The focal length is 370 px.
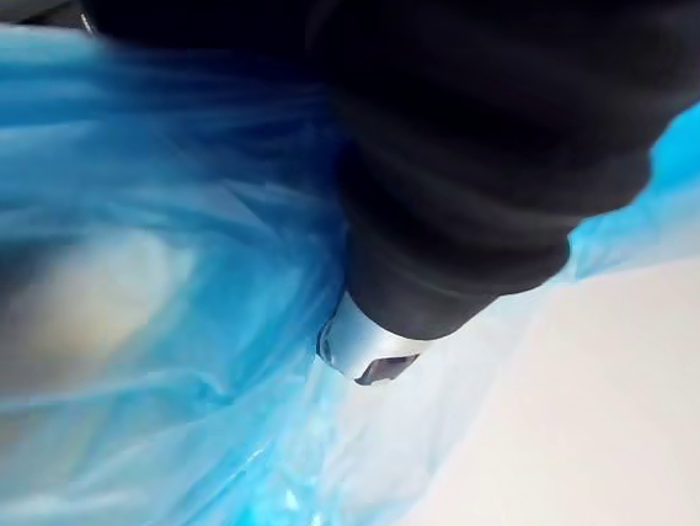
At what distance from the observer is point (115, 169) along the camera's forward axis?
0.099 metres

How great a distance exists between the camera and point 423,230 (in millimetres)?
72

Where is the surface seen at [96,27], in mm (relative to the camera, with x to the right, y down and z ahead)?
(-66, -61, 99)

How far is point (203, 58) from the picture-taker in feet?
0.334

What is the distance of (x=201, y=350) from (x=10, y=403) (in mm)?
45

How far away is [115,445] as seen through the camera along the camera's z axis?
0.368 feet

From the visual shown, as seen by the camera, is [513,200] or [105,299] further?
[105,299]

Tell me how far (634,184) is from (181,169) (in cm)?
10.4

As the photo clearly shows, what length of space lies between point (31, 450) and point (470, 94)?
13.1 cm

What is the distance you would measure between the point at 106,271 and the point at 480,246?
0.093 metres

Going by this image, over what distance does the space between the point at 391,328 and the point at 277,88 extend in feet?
0.241

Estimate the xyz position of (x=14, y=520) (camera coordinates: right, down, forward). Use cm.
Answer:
(-8.9, 6.8, 9.6)

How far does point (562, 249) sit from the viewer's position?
80 mm

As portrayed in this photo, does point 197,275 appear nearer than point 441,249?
No

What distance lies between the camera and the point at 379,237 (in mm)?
77

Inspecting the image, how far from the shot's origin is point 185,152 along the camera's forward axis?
0.104 metres

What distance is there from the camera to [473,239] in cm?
7.1

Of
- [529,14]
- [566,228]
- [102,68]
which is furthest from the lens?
[102,68]

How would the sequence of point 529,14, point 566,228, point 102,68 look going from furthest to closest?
point 102,68 > point 566,228 > point 529,14

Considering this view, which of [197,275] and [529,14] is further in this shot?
[197,275]

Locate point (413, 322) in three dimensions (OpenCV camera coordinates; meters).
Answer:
(0.017, 0.016, 0.099)

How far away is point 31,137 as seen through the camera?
91 millimetres

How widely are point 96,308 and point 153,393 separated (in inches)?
1.27
